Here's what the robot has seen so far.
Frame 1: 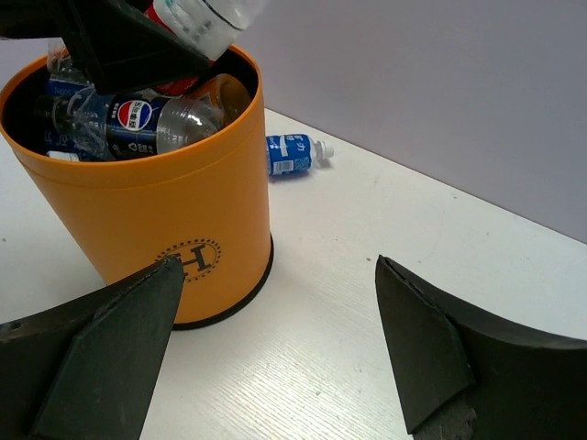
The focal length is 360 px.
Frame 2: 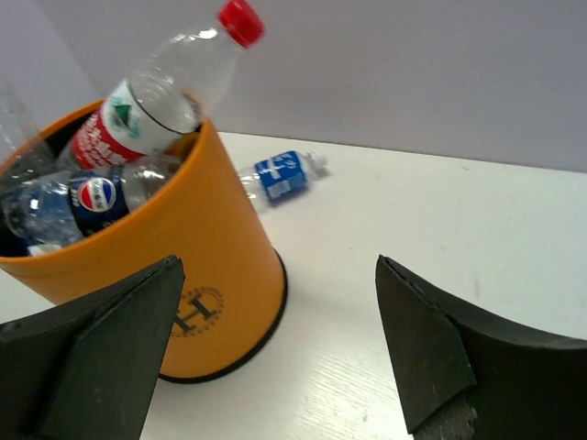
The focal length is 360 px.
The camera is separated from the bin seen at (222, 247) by 31.3 centimetres.
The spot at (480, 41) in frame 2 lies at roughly 43.4 centimetres from the camera.
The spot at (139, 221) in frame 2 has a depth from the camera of 24.1 centimetres.
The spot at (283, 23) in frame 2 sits 52.6 centimetres from the camera.
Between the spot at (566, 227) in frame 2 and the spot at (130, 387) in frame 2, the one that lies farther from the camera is the spot at (566, 227) in frame 2.
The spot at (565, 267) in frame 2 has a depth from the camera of 42.0 centimetres.
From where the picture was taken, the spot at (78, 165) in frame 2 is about 30.7 centimetres away.
